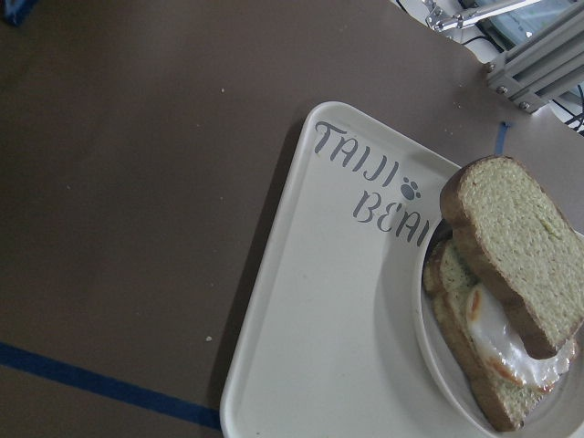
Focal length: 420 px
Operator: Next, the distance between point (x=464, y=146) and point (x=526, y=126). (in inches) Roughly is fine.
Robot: 4 inches
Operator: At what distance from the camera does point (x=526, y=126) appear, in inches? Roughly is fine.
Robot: 18 inches
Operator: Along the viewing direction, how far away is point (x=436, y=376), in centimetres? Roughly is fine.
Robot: 31 centimetres
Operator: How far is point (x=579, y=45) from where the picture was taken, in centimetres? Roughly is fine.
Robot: 37 centimetres
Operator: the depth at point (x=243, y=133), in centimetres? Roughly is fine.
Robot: 31 centimetres
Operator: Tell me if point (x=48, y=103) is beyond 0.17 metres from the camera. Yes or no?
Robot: yes
